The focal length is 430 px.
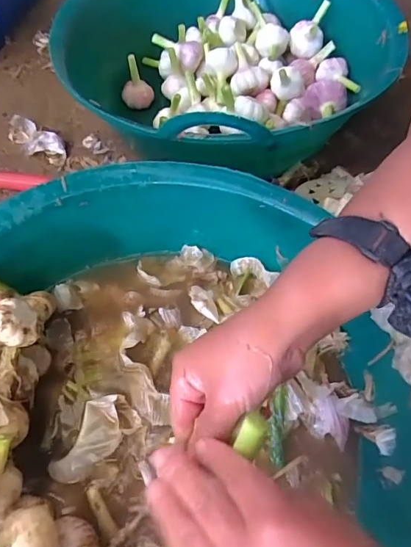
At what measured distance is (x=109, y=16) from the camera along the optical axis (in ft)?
2.584

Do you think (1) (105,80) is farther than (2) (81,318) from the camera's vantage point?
Yes

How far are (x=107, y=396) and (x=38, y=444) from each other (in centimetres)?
8.5

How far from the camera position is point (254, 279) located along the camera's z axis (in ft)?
1.833

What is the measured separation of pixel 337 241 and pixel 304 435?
0.832 ft

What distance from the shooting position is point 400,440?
404mm

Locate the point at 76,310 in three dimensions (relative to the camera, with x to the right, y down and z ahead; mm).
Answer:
(-164, 45, 545)

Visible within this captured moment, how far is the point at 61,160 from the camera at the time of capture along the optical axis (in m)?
0.767

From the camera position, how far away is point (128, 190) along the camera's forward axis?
52.2cm

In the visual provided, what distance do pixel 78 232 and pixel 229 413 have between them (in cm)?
35.1

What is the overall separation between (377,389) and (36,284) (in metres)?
0.418

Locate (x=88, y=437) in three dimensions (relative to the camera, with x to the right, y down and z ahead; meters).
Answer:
(-0.123, 0.172, 0.460)

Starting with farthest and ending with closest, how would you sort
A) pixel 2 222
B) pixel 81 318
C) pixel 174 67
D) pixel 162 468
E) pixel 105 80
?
pixel 105 80
pixel 174 67
pixel 81 318
pixel 2 222
pixel 162 468

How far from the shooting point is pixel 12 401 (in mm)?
428

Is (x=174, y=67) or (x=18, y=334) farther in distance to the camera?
(x=174, y=67)

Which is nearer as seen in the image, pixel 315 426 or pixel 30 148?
pixel 315 426

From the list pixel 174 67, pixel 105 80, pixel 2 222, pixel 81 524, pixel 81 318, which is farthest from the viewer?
pixel 105 80

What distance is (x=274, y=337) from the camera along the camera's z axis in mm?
277

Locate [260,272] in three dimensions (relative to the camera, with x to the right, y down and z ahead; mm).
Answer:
(70, -2, 545)

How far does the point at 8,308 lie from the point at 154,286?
0.186 meters

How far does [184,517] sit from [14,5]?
1161 mm

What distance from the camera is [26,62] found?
36.92 inches

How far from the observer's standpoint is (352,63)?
735 mm
